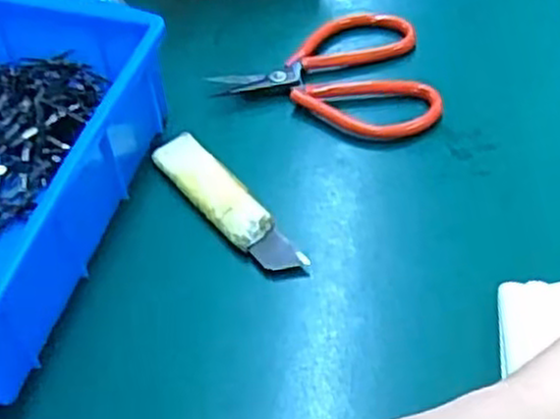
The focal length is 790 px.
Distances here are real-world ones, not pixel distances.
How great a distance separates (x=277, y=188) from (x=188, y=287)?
0.069m

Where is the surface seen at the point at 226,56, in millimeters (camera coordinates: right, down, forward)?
(-32, -94, 483)

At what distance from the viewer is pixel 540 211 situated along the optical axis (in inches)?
15.63

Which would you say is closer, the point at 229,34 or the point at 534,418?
the point at 534,418

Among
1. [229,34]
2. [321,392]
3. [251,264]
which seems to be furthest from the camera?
[229,34]

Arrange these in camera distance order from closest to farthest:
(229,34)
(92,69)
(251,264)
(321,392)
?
(321,392), (251,264), (92,69), (229,34)

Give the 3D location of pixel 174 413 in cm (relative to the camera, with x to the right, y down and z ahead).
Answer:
(-4.3, 8.5, 34.0)

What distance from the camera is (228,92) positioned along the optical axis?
0.453m

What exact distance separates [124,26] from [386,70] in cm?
15.3

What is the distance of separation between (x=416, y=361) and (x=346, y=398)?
36 mm

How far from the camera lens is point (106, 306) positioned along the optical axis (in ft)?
1.245

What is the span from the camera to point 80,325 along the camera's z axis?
1.228ft

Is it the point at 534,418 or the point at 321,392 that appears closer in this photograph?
the point at 534,418

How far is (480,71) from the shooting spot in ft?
1.531

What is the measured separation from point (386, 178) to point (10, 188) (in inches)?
7.56

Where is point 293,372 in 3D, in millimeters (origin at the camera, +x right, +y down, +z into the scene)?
(6, 71, 348)

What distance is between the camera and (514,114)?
44.0 cm

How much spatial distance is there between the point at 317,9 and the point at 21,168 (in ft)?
0.713

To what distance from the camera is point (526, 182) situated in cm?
40.8

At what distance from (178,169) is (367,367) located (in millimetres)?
144

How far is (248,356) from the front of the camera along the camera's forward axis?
1.163 ft

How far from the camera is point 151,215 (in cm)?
40.7

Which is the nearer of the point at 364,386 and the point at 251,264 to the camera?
the point at 364,386
